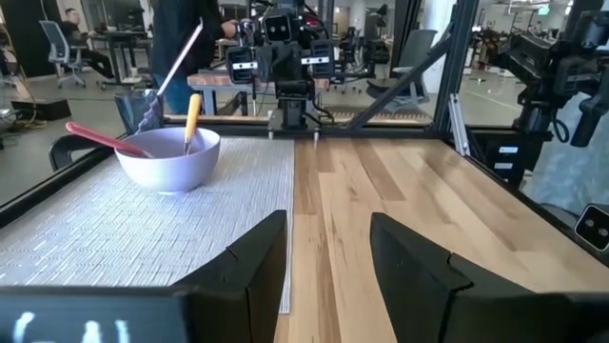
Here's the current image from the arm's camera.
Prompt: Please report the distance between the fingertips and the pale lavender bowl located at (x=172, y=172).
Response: I'd put it at 37.5 centimetres.

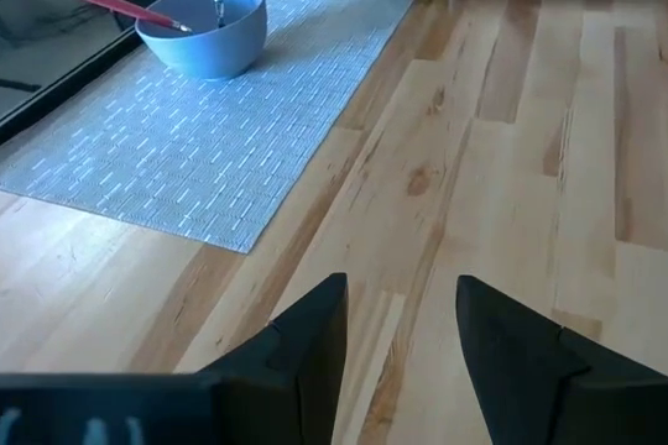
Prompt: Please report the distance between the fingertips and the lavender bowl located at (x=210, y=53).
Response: I'd put it at 43.7 centimetres.

